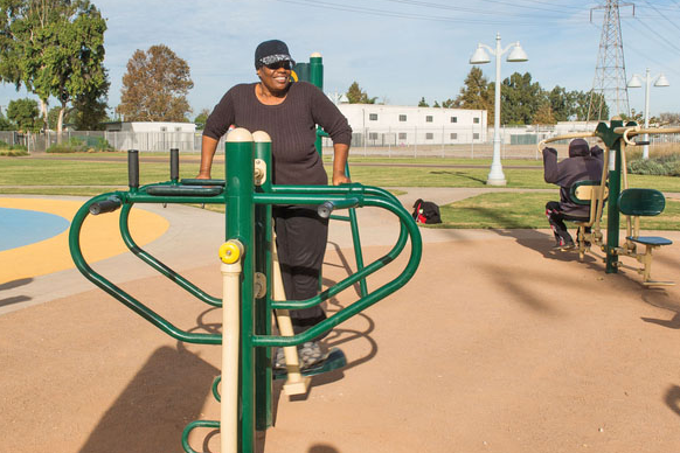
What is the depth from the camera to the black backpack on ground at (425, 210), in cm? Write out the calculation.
Edge pixels: (411, 213), (440, 213)
Actual span parallel to the image plane ≈ 32.4 cm
Apparent span = 440 − 411 = 29 px
Focal length ≈ 600 px
Depth = focal length × actual span ÷ apparent span = 600 × 32.4 ÷ 29 = 670.3 cm
